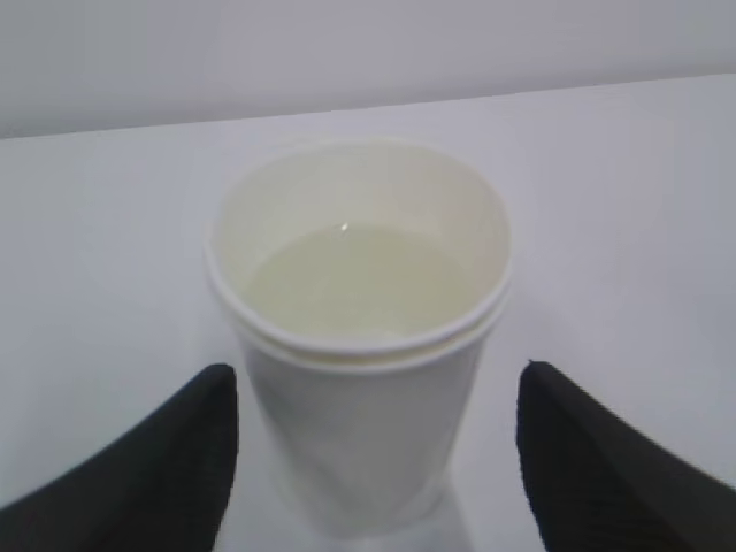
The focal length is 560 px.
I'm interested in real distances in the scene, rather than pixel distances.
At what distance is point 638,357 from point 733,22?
1.273 feet

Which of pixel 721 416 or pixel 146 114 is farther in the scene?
pixel 146 114

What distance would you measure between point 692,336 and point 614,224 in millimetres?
74

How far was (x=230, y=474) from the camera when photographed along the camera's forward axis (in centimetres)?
11.4

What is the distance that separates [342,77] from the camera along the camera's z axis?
402 millimetres

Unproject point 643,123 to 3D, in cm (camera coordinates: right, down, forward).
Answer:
(17.4, -8.4, 36.0)

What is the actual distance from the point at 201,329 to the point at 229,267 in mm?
37

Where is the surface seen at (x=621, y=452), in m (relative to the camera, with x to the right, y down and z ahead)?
(0.037, 0.028, 0.083)

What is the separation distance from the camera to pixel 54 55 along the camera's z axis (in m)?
0.34

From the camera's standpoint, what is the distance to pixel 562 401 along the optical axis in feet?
0.32

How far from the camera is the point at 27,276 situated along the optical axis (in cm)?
23.5

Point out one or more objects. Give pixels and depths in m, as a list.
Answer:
- cup (361, 450): 0.167 m

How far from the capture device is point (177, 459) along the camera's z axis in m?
0.09

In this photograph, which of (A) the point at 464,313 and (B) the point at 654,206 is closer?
(A) the point at 464,313

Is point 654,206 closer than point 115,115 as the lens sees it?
Yes

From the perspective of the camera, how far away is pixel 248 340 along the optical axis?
0.20 meters

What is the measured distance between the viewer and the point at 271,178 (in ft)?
0.99

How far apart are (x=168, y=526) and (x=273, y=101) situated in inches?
13.87
